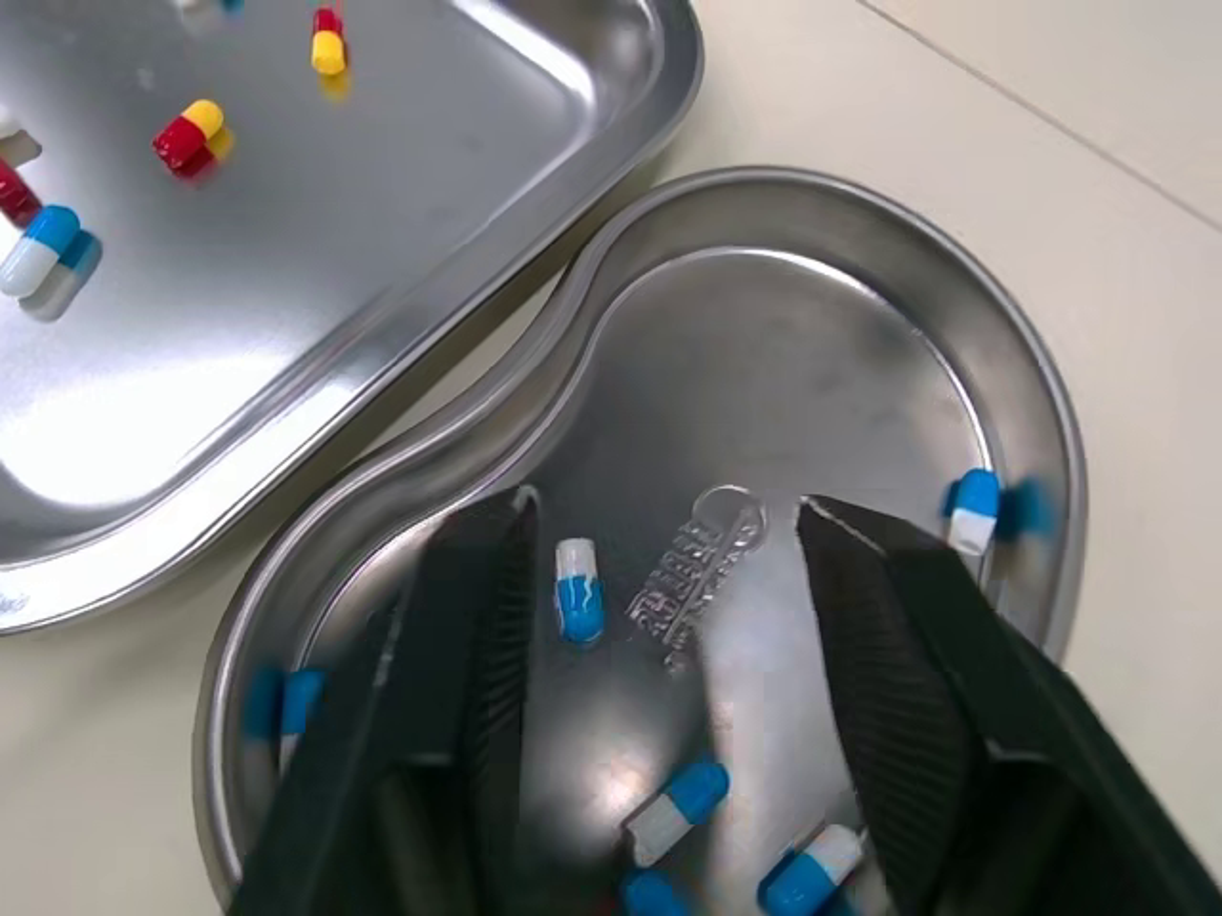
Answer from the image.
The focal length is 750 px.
What would the blue-white capsule at x=577, y=588 measure tip to tip? No need to be exact.
-> 21 millimeters
how far away is the blue-white capsule at x=577, y=588 from the camera in this shot
A. 143 millimeters
B. 214 millimeters
C. 64 millimeters
D. 96 millimeters
-> A
